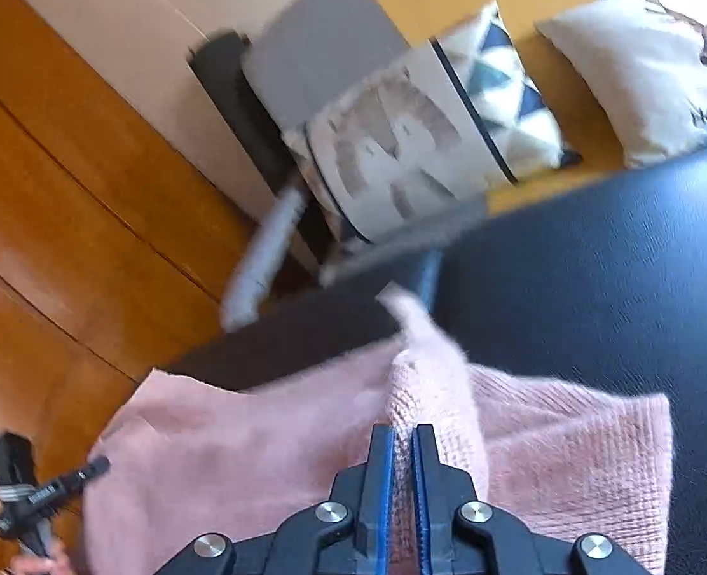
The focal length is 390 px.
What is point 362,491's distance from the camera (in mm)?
85

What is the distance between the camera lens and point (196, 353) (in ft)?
2.065

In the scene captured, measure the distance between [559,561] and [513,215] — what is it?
0.964ft

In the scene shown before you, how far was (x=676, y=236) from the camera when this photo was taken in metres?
0.188

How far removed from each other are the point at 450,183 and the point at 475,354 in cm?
50.6

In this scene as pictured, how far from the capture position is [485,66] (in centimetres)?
57.1

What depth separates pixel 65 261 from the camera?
88.8 cm

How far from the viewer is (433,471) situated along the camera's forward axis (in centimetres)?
9.2

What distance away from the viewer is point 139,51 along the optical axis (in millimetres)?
1000

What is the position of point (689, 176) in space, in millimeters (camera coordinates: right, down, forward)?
(243, -92, 202)

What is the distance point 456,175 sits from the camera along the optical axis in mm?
671

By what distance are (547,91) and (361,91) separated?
13.88 inches

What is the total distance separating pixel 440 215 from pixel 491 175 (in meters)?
0.129

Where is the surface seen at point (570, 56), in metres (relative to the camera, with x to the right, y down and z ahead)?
(0.354, -0.414, 0.514)

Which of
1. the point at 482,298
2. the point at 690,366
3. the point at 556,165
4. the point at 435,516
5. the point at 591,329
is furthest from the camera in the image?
the point at 556,165

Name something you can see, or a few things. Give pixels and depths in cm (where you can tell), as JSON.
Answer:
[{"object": "patterned cushion", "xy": [429, 128], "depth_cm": 65.4}, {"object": "deer cushion", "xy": [696, 58]}]

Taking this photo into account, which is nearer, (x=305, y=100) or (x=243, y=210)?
(x=305, y=100)

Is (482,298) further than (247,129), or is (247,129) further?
(247,129)
